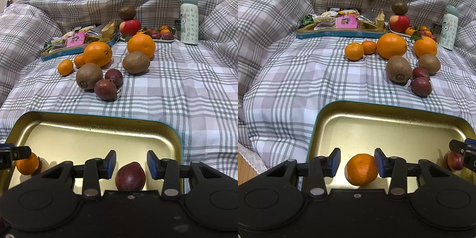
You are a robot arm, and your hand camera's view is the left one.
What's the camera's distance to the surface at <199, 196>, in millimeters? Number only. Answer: 46
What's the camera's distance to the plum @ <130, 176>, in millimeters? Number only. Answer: 154
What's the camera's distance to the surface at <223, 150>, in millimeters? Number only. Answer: 165
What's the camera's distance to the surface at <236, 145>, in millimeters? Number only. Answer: 158
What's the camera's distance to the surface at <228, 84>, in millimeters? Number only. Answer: 225
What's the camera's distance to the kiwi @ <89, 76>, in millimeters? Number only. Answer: 247
